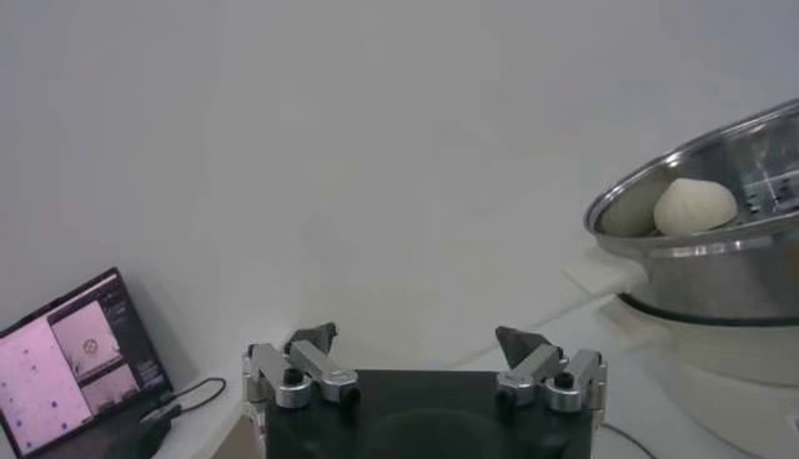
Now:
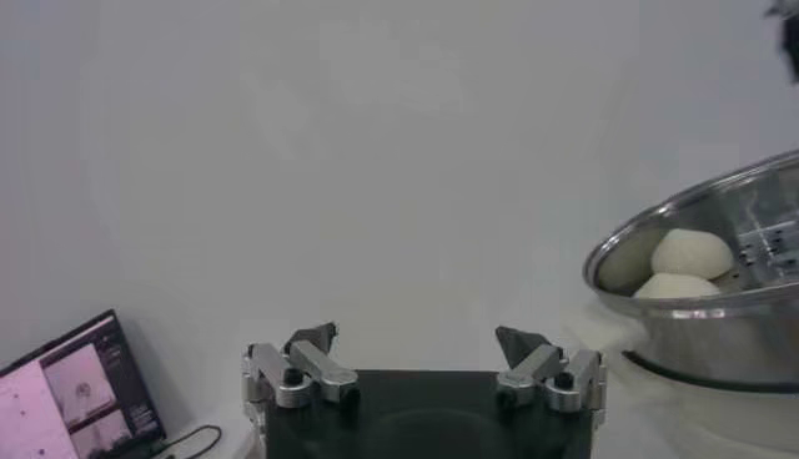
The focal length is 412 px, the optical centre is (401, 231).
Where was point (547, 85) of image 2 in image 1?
[553, 35]
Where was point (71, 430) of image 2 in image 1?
[81, 384]
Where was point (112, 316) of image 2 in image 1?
[116, 274]
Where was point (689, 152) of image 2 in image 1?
[698, 105]
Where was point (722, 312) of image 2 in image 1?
[722, 247]
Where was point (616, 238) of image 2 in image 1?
[620, 188]
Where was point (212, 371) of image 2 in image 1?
[216, 327]
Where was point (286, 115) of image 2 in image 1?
[284, 68]
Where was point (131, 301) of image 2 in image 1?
[134, 259]
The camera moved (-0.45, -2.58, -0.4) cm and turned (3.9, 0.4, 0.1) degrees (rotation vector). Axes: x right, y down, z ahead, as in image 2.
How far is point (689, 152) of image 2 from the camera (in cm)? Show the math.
Same point in image 1: (698, 105)
Lens distortion: small
With the camera's turn undone = (698, 105) rotated by (-3.9, -0.4, -0.1) degrees = (688, 135)
Disparity in y = 135 - 152 = -17 px
Pixels from centre = 135 - 231 = -96 px
Depth = (focal length × move down - pixels from centre × move ahead) / disparity = (412 × (-2.58) - (-96) × (-0.4)) / (-17) = (-1062.96 - 38.4) / (-17) = -1101.36 / (-17) = 64.8 cm
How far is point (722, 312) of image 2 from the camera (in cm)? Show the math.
Same point in image 1: (722, 247)
Lens distortion: small
With the camera's turn undone = (722, 247) rotated by (-3.9, -0.4, -0.1) degrees = (719, 274)
Disparity in y = 274 - 312 = -38 px
Pixels from centre = 274 - 231 = 43 px
Depth = (focal length × move down - pixels from centre × move ahead) / disparity = (412 × (-2.58) - 43 × (-0.4)) / (-38) = (-1062.96 - (-17.2)) / (-38) = -1045.76 / (-38) = 27.5 cm
